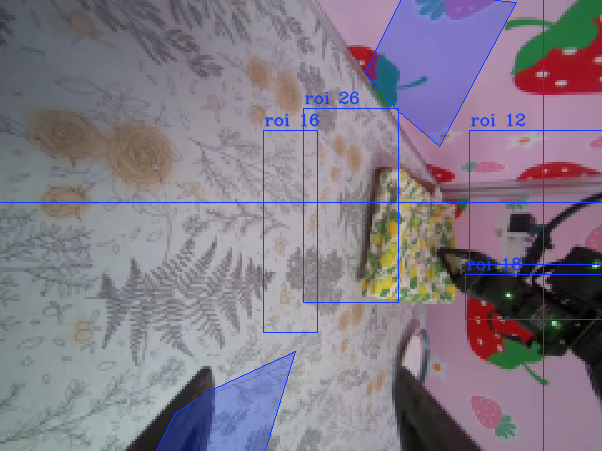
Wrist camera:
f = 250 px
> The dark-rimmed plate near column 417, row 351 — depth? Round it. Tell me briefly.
Roughly 0.63 m.
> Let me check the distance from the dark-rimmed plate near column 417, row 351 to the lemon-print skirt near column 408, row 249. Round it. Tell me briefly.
Estimated: 0.35 m.
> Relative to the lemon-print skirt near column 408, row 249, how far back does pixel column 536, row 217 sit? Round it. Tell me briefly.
That's about 0.21 m.
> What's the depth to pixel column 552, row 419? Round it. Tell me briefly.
Around 0.52 m.
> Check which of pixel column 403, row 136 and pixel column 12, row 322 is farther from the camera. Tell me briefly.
Pixel column 403, row 136 is farther.
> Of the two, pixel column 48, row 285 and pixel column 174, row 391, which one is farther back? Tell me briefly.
I'd go with pixel column 174, row 391.
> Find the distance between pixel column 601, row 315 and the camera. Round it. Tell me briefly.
Roughly 0.29 m.
